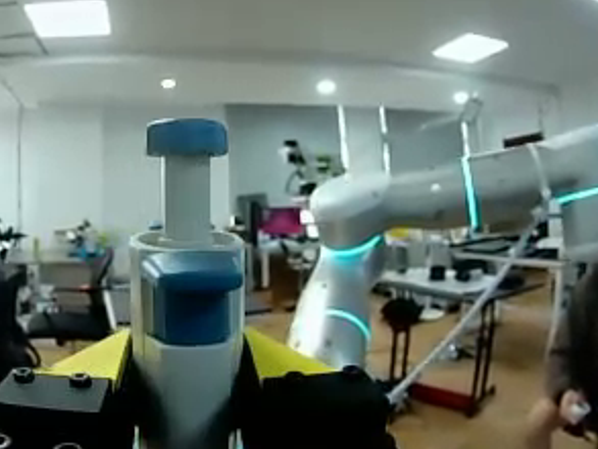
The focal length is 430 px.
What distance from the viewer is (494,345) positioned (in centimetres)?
324.9

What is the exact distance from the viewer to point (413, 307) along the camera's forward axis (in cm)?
427.4

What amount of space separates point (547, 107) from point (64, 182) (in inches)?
273.53

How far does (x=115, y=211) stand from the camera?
15.820ft

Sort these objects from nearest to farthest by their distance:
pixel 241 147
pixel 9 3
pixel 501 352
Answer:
pixel 9 3
pixel 501 352
pixel 241 147

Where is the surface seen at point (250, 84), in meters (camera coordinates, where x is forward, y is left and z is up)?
(4.671, 0.515, 1.562)

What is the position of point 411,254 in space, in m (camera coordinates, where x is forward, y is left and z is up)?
(4.922, -1.312, -0.357)

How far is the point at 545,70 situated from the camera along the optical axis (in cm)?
481.0

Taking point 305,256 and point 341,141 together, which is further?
point 341,141

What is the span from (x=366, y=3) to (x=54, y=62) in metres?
2.690

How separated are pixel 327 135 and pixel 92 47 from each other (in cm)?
357.0

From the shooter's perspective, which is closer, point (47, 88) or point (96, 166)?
point (47, 88)

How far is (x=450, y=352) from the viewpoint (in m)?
3.282

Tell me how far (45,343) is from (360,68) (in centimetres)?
403.0

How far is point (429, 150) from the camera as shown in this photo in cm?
659.2

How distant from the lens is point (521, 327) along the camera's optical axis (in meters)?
3.598

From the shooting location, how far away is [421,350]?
345.7 cm

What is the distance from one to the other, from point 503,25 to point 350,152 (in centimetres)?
308.6

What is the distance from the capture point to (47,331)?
6.961ft

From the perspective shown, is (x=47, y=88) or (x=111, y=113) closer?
(x=47, y=88)

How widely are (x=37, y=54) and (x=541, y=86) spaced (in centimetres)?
634.3

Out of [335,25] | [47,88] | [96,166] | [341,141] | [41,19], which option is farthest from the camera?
[341,141]

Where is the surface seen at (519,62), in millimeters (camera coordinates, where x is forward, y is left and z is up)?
(4498, -2777, 1777)
